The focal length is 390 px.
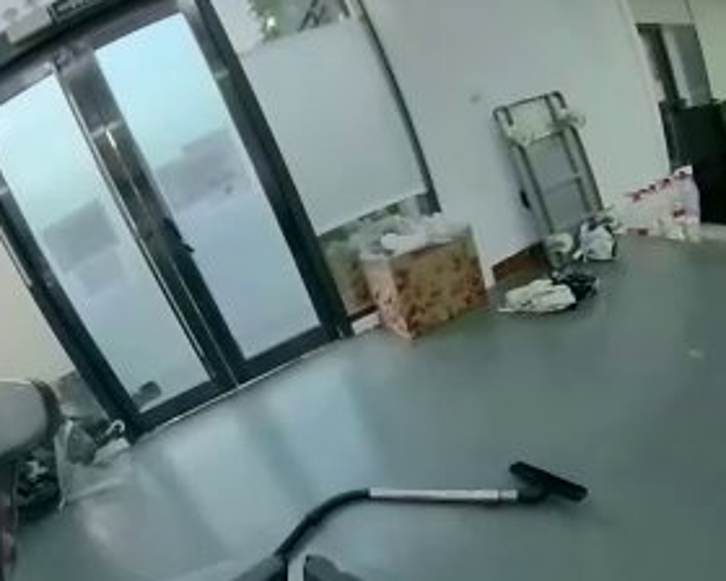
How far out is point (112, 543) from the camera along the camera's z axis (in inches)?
49.24

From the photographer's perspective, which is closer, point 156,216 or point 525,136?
point 156,216

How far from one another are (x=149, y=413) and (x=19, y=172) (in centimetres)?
170.3

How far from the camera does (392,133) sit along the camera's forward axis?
259.1 cm

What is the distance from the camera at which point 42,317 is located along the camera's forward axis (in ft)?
6.335

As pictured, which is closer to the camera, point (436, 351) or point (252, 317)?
point (436, 351)

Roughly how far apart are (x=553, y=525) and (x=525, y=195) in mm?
2181

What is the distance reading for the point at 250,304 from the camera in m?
2.379

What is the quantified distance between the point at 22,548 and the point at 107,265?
1.696 m

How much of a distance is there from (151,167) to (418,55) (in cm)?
171.4

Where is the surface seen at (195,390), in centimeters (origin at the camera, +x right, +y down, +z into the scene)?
(-105.7, 61.8, 229.3)

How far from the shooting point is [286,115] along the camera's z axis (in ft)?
7.683

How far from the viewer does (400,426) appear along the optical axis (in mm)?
1531

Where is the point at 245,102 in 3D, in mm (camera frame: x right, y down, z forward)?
(-651, -1117, 2184)

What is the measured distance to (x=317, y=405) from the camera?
1.894 m

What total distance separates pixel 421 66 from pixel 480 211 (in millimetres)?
970

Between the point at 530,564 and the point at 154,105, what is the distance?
8.823 ft

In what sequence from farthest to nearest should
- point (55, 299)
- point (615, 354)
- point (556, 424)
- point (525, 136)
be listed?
1. point (525, 136)
2. point (55, 299)
3. point (615, 354)
4. point (556, 424)

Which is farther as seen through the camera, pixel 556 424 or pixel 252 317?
pixel 252 317

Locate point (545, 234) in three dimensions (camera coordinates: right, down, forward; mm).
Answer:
(1192, -383, 2556)

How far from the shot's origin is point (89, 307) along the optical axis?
201.9 cm

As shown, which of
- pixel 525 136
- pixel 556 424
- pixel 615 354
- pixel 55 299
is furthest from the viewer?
pixel 525 136

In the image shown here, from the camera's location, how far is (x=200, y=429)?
205.1 centimetres
